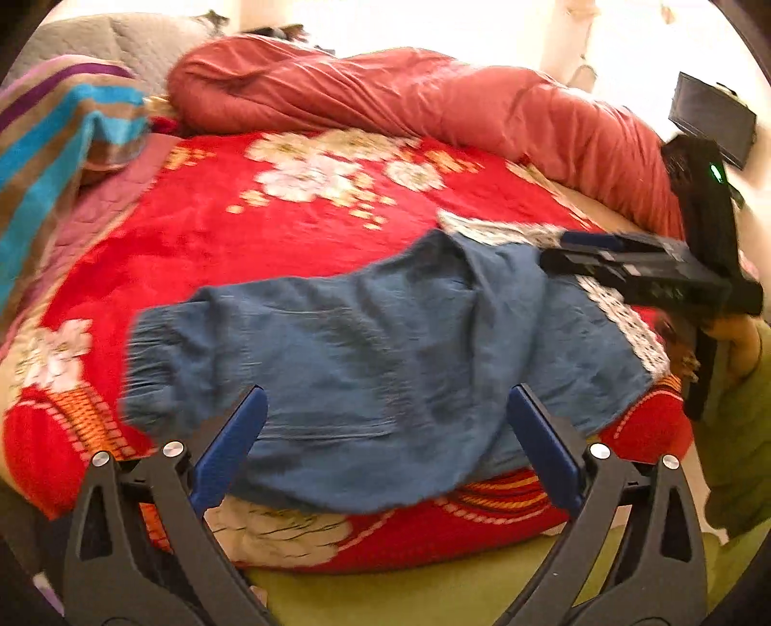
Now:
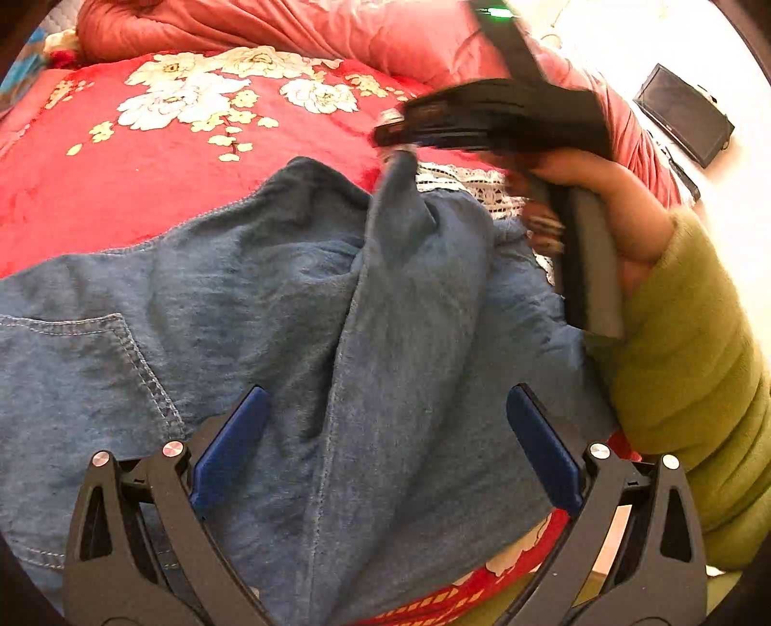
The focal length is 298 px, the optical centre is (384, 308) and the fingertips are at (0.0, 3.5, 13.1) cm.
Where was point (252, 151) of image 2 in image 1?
[387, 223]
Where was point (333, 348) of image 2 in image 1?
[467, 341]
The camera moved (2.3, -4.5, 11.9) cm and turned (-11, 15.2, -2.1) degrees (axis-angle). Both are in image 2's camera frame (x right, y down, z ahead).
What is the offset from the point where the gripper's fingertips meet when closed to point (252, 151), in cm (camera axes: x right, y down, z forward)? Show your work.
In image 1: (387, 223)
Lens distortion: too large to triangulate
Estimated depth ≈ 19.4 cm
Right of the camera ≈ -10.4 cm
Down from the camera ≈ -12.4 cm
From the fingertips = (right, down, depth) - fingertips = (-10.4, -12.4, 19.4) - (0.0, 3.5, 13.1) = (-10.4, -15.9, 6.3) cm
Between the fingers? no
